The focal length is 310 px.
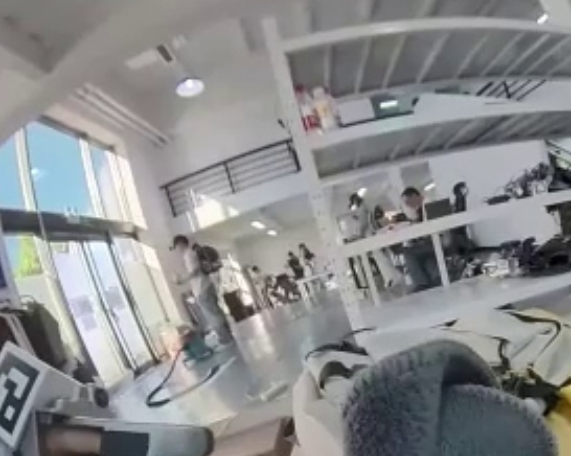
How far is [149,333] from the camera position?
572.1 centimetres

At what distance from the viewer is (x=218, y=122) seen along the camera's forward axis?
7566mm

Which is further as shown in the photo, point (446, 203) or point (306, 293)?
point (306, 293)

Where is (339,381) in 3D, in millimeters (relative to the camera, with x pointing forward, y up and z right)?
(348, -181, 57)

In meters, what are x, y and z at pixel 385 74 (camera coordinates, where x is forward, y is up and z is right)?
(1.708, 0.856, 0.478)

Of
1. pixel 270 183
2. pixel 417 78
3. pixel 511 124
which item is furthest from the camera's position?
pixel 270 183

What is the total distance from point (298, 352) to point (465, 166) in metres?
4.804

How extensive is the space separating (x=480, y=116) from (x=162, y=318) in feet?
21.040

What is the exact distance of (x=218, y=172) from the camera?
7602 mm

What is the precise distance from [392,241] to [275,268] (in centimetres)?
608.9

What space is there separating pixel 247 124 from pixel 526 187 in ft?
22.303

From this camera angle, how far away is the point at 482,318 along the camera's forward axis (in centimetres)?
47.8

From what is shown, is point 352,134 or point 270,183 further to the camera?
point 270,183

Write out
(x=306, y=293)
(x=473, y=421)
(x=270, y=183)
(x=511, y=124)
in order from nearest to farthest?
(x=473, y=421) → (x=511, y=124) → (x=306, y=293) → (x=270, y=183)

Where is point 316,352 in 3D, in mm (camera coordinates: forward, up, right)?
(527, -212, 46)

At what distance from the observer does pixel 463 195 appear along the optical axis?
329.5 centimetres

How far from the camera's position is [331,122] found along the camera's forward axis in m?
1.285

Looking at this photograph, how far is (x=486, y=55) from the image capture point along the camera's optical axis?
1.528m

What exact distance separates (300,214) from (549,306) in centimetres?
579.2

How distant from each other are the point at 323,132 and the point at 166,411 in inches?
99.10

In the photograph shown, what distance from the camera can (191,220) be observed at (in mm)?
7631

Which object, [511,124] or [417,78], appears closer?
[511,124]

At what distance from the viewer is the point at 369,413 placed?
0.207ft
